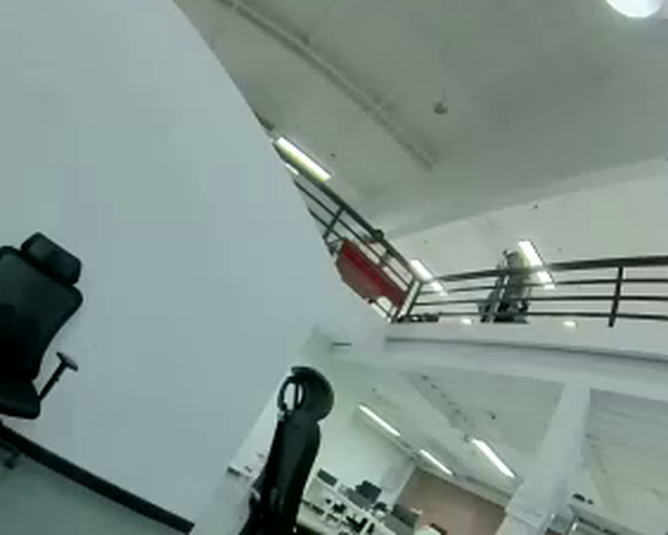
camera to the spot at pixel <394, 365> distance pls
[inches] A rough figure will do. 186 inches
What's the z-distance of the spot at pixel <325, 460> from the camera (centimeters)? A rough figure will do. 567 centimeters
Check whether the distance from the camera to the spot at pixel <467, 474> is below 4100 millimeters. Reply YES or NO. NO
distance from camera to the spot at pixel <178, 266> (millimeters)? 2007 millimeters
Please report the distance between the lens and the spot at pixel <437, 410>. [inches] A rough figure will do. 223 inches
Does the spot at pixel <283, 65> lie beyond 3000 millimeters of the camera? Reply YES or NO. YES
